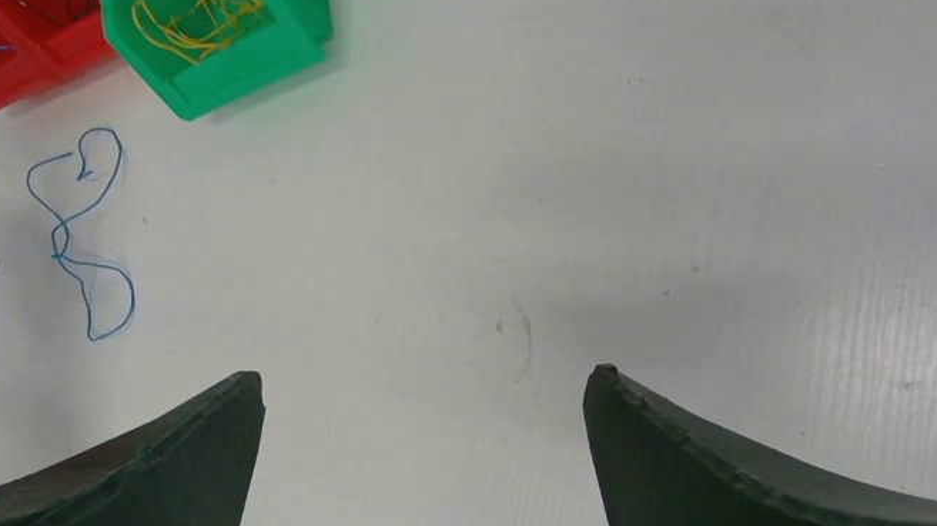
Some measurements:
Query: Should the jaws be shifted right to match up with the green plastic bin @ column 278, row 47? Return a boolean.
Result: false
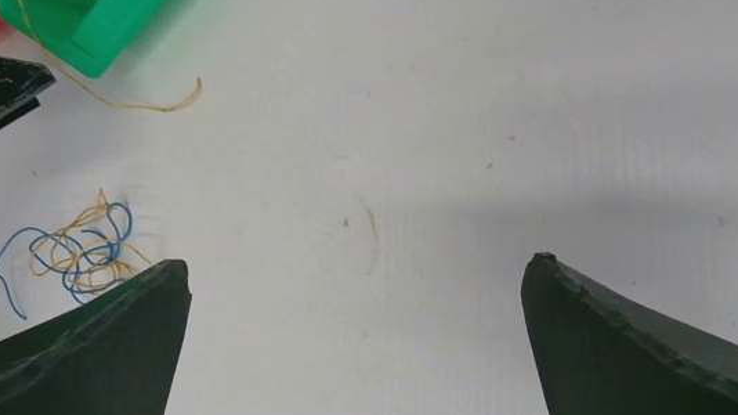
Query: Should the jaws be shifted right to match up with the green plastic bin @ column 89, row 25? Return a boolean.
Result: false
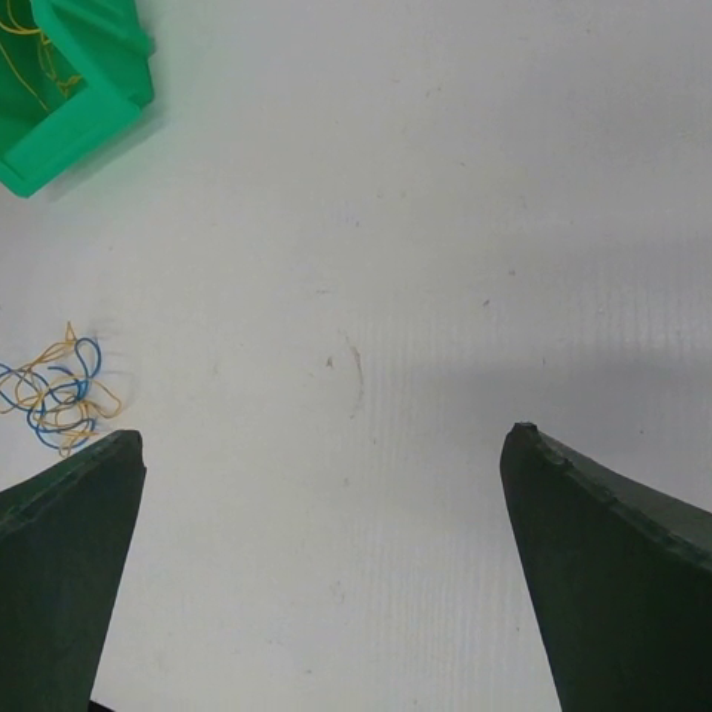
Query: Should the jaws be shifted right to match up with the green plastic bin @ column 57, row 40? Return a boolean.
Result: false
